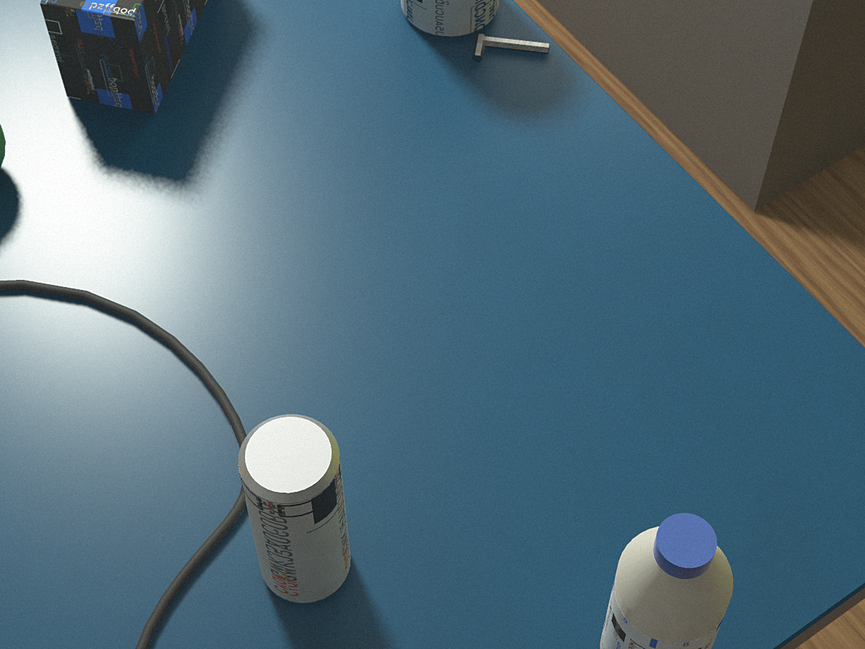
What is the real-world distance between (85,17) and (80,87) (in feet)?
0.250

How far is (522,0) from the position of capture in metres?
2.344

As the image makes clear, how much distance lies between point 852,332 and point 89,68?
1.226 meters

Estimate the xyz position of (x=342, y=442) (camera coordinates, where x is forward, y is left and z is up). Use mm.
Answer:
(962, 56, -73)

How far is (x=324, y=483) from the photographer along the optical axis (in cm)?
79.8

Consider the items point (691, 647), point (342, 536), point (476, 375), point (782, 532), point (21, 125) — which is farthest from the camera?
point (21, 125)

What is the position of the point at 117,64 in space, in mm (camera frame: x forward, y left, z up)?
(1076, 219, 180)

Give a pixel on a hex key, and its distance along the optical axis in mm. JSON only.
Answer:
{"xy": [506, 45], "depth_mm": 1142}

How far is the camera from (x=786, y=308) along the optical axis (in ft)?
3.340

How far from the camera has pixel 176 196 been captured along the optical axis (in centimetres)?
107.1

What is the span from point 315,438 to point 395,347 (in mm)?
200

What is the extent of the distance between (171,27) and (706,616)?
0.583m

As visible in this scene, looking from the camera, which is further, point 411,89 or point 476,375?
point 411,89

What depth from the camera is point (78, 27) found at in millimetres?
1054

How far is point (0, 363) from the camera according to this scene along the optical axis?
0.995 metres

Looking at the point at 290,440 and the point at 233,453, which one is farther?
the point at 233,453

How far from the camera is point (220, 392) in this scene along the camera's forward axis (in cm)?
97.5

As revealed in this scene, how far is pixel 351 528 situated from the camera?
92.9cm
